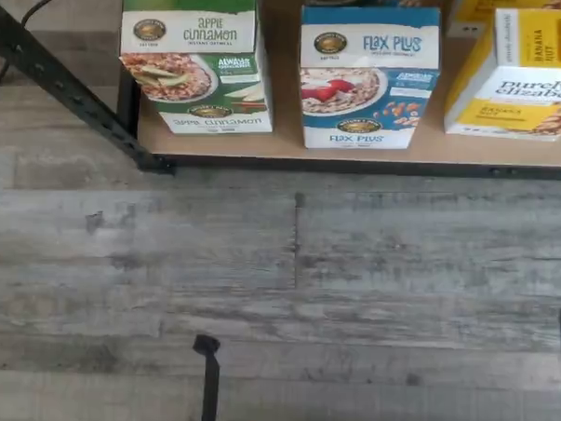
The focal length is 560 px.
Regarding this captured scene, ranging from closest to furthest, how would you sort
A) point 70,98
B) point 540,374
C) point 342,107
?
point 70,98 → point 342,107 → point 540,374

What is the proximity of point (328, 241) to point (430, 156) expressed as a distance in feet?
0.57

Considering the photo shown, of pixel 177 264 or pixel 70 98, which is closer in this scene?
pixel 70 98

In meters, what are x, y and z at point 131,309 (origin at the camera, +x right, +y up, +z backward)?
(-0.200, -0.133, -0.761)

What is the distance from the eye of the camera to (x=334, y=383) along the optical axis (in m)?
0.72

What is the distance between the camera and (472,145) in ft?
2.25

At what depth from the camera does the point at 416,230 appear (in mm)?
746

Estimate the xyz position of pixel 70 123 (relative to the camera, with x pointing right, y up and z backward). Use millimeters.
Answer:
(-301, 124, -817)

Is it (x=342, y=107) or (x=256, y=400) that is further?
(x=256, y=400)

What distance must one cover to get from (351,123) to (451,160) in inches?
6.24

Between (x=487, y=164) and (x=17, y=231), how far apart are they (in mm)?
635

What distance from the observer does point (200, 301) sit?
2.474ft

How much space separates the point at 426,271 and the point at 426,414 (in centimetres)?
17.9

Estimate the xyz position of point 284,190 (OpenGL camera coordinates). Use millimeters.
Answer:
(5, 28, -770)

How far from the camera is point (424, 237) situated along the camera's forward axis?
74.3 cm

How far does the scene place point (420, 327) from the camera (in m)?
0.72

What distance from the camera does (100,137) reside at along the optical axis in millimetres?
808

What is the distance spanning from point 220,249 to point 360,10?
37.8 cm

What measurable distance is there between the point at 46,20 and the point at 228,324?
0.52 metres

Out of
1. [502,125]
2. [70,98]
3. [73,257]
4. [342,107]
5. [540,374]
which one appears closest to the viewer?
[70,98]

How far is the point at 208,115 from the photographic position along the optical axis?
638mm

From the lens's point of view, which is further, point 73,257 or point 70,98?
point 73,257

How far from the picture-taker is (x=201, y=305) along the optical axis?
0.75 metres
